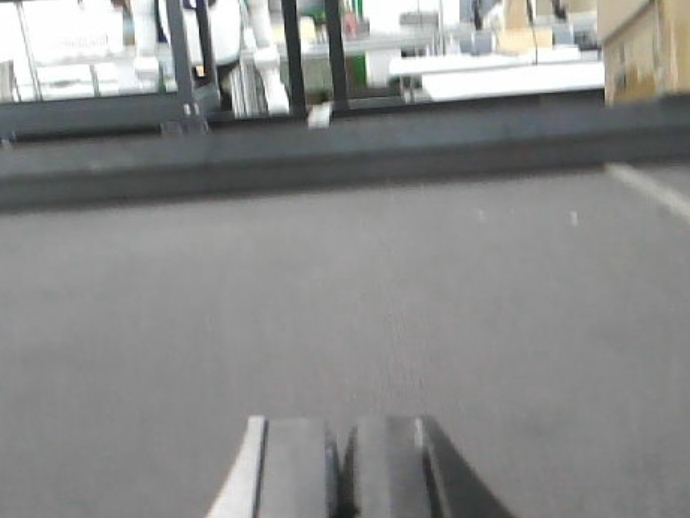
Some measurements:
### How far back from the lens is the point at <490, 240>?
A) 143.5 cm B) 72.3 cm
B)

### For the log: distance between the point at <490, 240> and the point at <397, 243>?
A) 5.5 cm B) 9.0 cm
B)

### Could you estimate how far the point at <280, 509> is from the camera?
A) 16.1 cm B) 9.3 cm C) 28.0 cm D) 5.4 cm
B)

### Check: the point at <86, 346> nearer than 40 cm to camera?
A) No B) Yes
A)

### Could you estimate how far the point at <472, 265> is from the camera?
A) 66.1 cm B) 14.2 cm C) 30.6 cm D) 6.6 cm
A)

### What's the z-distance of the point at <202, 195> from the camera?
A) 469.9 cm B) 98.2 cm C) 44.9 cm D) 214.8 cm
B)

